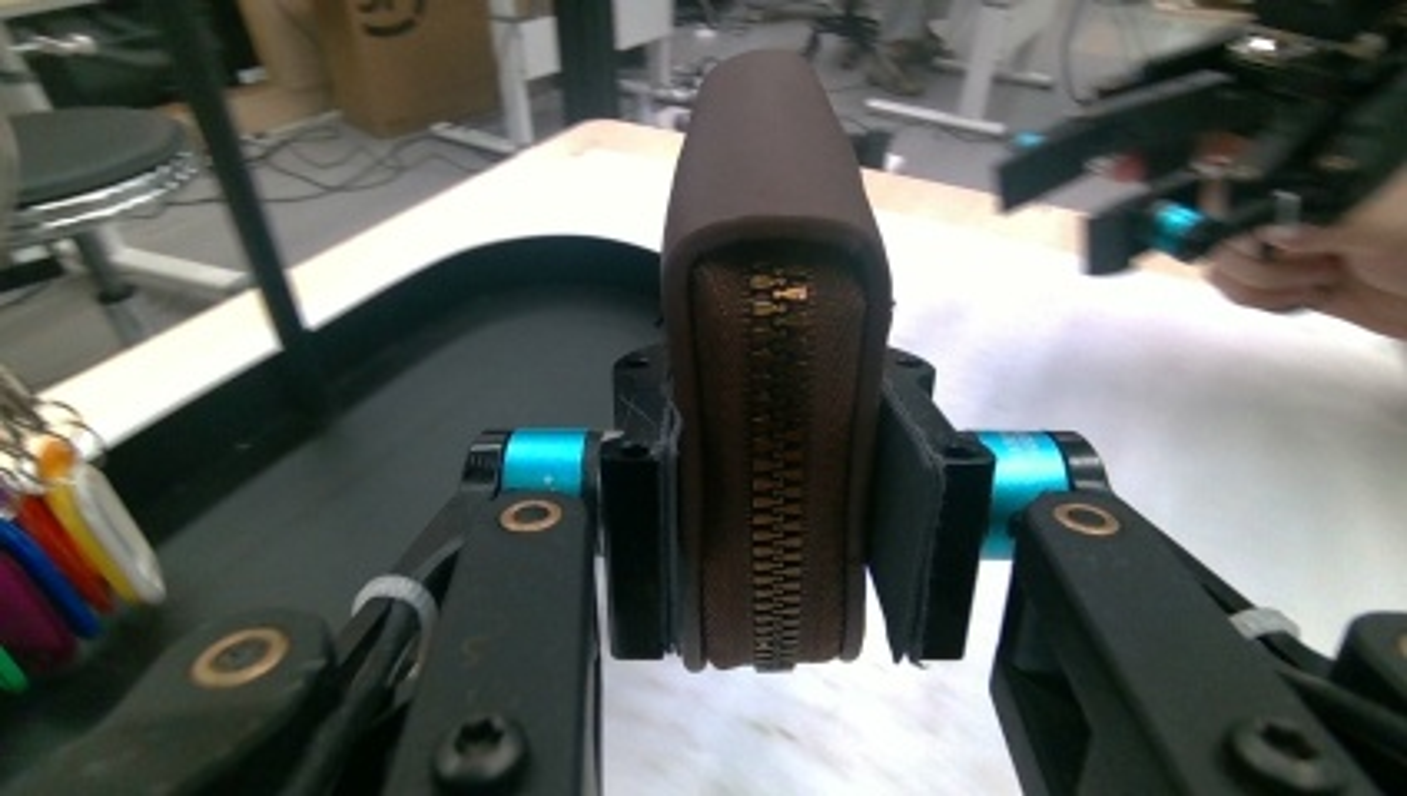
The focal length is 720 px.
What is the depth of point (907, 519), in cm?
8.4
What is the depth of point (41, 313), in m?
1.483
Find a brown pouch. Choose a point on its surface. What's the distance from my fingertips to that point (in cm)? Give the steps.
Where the fingertips would meet: at (768, 410), depth ≈ 11.2 cm
Brown pouch: at (778, 303), depth ≈ 8.0 cm
Ahead = object depth − fingertip depth = 8.0 − 11.2 = -3.2 cm
Right of the fingertips ≈ -0.2 cm
Down from the fingertips ≈ -1.2 cm
Total distance = √(ahead² + right² + down²) = √((-3.2)² + (-0.2)² + (-1.2)²) = 3.4 cm
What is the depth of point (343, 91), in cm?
237.0
